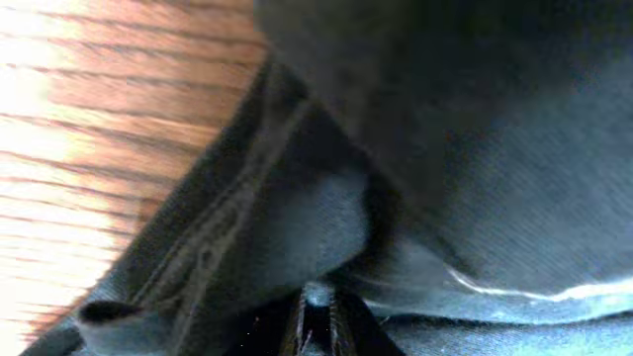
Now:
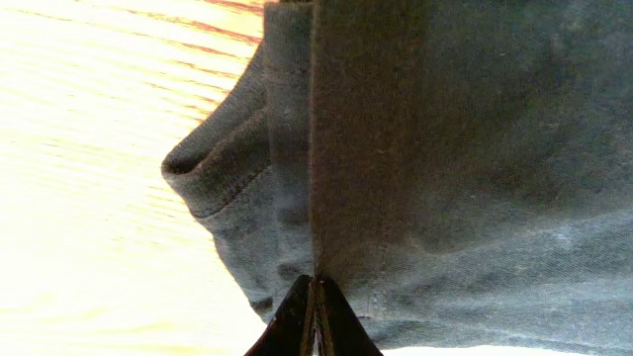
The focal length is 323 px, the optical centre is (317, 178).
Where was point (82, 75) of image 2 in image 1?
[42, 268]
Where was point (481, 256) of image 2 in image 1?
out of view
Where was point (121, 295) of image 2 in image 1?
out of view
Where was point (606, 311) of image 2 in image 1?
out of view
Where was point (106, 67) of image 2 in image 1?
[78, 261]
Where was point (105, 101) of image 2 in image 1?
[71, 291]
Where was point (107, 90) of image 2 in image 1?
[75, 281]
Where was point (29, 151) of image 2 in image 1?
out of view
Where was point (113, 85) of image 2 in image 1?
[85, 276]
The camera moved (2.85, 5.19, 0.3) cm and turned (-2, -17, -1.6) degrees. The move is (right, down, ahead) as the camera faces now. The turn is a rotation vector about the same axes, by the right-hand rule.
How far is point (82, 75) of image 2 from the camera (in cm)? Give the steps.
In image 1: (42, 268)
Lens distortion: small
Corrected for the turn = (42, 268) rotated by (2, 17, 1.6) degrees = (177, 237)
Shift in y = 237 − 75 = 162 px
Pixels from centre = 237 − 178 = 59 px
Depth = (focal length × move down − pixels from centre × move ahead) / shift = (323 × 5.19 − 59 × 0.3) / 162 = (1676.37 − 17.7) / 162 = 1658.67 / 162 = 10.2 cm
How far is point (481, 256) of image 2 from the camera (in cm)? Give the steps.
In image 1: out of view, so can't triangulate
Depth ≈ 10.6 cm
